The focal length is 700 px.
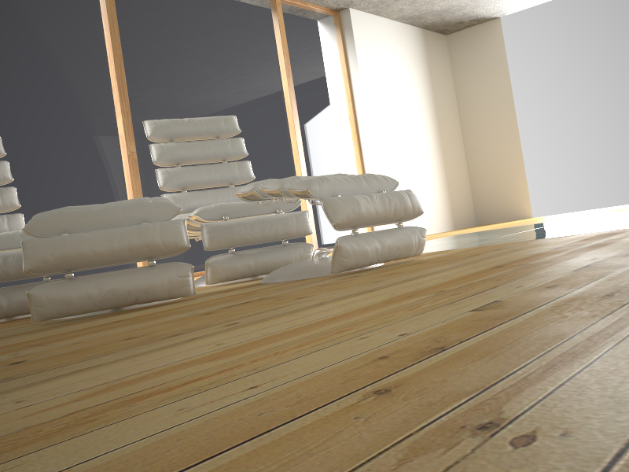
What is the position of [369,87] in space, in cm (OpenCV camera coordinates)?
(58, -155, 722)

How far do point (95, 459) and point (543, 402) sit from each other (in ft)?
1.22

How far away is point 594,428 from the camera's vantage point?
0.47 m

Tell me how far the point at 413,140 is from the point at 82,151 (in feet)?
13.5

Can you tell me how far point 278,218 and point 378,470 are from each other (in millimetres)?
2962

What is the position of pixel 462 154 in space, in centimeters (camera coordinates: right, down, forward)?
(186, -102, 867)

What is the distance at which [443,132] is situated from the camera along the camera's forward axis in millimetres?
8343

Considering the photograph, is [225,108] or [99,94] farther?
[225,108]

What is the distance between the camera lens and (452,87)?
28.5ft

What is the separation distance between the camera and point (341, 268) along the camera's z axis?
261cm

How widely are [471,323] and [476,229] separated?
6.11 metres

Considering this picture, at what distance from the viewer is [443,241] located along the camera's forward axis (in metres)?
4.68

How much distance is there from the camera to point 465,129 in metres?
8.69

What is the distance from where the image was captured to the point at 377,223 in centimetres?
278

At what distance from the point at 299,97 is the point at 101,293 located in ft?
14.4

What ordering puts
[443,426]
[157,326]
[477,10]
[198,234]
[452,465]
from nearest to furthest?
1. [452,465]
2. [443,426]
3. [157,326]
4. [198,234]
5. [477,10]

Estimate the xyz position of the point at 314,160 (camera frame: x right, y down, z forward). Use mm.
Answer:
(5, -714, 6602)

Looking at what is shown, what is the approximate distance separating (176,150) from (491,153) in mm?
5471

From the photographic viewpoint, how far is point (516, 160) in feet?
27.3

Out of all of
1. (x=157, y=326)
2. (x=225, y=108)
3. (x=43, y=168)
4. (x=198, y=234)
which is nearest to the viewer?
(x=157, y=326)

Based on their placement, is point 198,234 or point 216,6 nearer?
point 198,234

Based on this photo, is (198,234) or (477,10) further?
(477,10)

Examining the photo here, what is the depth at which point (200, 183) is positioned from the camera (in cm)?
395
